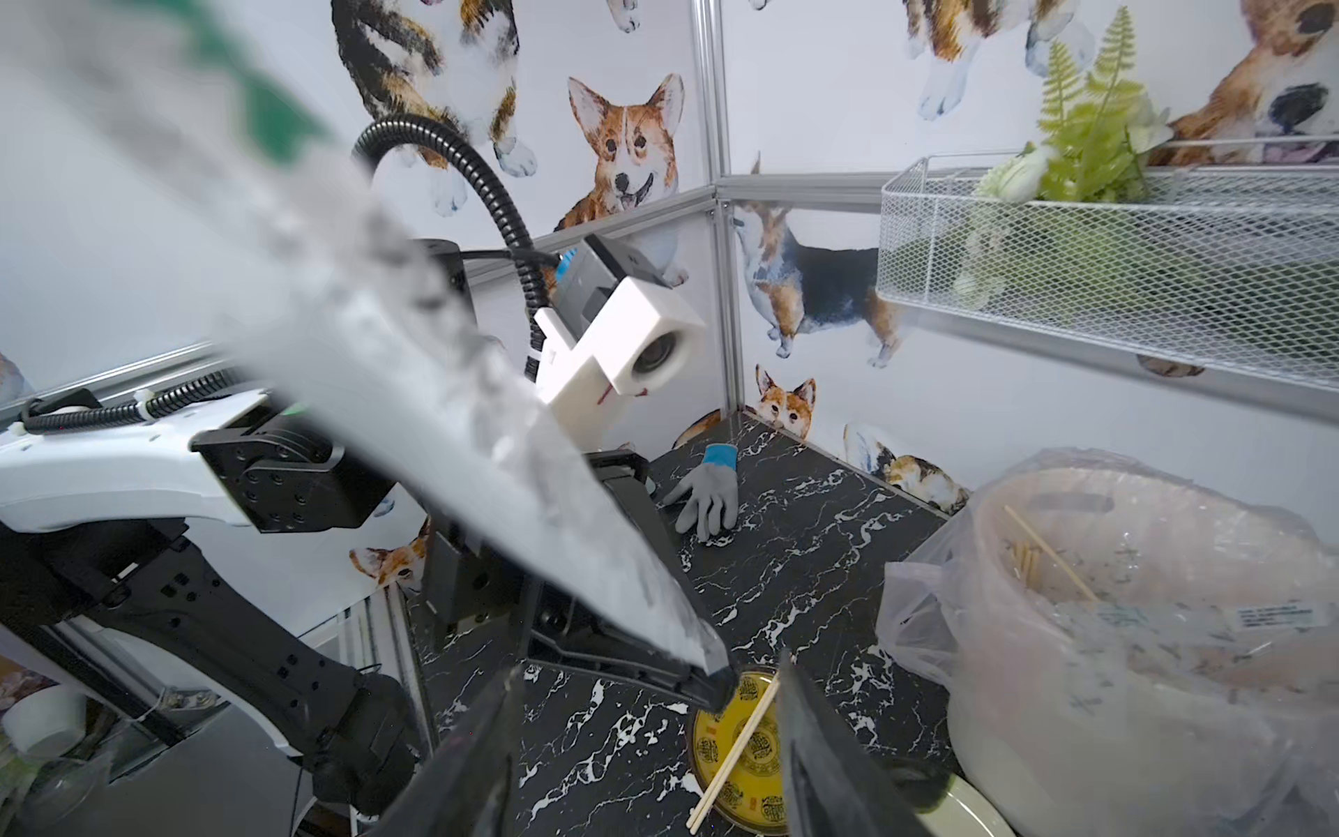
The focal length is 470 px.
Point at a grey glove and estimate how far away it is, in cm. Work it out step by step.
Position in the image: (713, 480)
Opposite edges: (668, 494), (737, 492)
Span in the image = √((737 − 668)² + (494 − 492)²) = 69 px
True span ≈ 11.7 cm
Distance from the camera = focal length × true span / span in the image = 470 × 11.7 / 69 = 79.7 cm
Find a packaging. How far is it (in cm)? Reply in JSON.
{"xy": [1146, 710], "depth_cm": 25.5}
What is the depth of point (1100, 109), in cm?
35.1
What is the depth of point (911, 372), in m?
0.695
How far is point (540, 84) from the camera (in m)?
0.632
